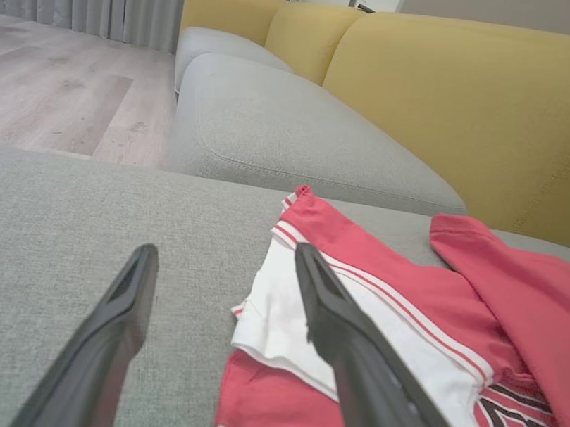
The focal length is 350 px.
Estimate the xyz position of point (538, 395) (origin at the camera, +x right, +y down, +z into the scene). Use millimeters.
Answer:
(153, 111, 226)

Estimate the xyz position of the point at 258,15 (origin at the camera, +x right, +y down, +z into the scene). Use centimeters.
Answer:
(-18.5, -139.4, 245.6)

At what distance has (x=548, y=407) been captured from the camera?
8.63 inches

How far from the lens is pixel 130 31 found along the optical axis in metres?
2.964

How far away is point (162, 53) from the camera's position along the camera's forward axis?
3013mm

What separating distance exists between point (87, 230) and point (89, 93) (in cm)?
167.8

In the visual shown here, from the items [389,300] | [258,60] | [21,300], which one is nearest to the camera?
[21,300]

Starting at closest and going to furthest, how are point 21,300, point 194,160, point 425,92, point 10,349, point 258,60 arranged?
point 10,349
point 21,300
point 194,160
point 425,92
point 258,60

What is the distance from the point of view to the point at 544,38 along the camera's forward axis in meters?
0.786

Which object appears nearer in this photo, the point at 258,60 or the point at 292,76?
the point at 292,76

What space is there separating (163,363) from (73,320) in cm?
5.1

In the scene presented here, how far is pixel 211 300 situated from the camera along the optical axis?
199 mm

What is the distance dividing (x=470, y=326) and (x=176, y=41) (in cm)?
350.9

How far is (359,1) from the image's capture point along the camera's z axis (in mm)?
2060

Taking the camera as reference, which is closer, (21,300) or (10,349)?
(10,349)

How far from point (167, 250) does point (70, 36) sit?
10.555 feet

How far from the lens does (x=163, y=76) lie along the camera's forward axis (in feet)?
7.504

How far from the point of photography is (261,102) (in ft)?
2.594

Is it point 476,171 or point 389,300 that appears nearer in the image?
point 389,300

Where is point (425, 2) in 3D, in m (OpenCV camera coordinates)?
(0.588, -0.895, 1.584)

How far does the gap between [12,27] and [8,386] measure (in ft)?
10.467

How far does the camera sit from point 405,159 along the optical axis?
808 millimetres

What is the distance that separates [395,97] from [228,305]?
1.059 metres
